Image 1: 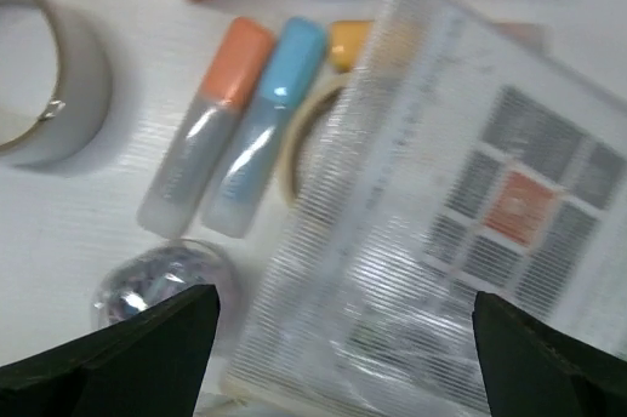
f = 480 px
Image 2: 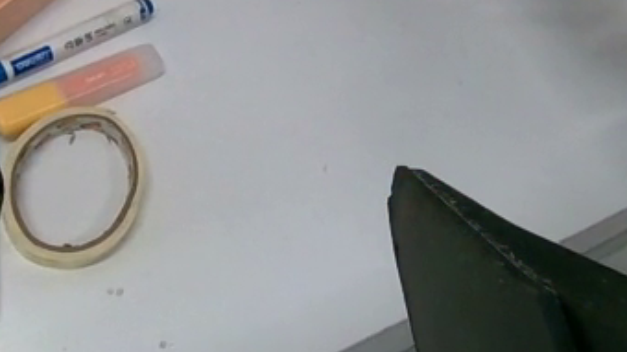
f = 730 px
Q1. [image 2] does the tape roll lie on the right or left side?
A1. Left.

